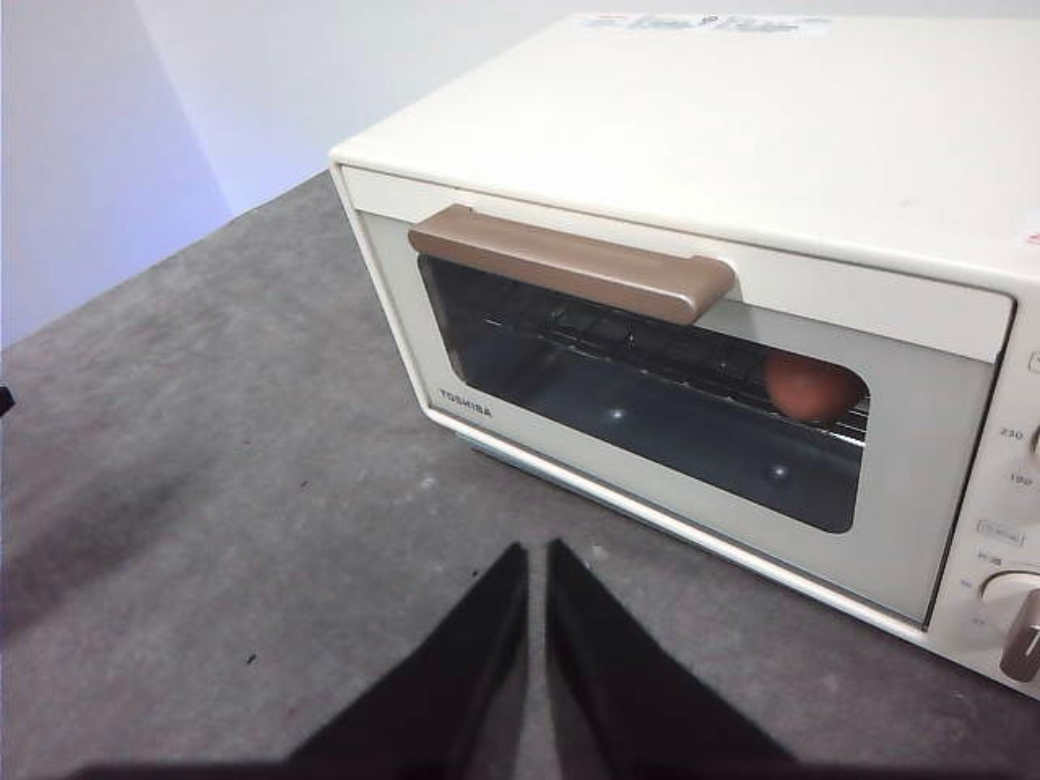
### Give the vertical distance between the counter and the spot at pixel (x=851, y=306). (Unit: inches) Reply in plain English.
Its height is 7.1 inches.

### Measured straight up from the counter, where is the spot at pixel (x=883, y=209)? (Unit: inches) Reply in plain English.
Its height is 7.9 inches.

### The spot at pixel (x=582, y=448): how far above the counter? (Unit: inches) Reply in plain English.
Its height is 2.0 inches.

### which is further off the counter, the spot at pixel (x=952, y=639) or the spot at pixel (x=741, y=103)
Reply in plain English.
It's the spot at pixel (x=741, y=103).

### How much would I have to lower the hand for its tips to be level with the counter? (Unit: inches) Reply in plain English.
The drop is 8.7 inches.

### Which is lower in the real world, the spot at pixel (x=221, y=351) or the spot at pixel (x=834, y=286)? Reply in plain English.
It's the spot at pixel (x=221, y=351).

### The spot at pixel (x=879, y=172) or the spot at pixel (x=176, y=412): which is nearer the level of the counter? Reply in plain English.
It's the spot at pixel (x=176, y=412).

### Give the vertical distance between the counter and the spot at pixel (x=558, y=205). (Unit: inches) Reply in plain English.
Its height is 7.7 inches.

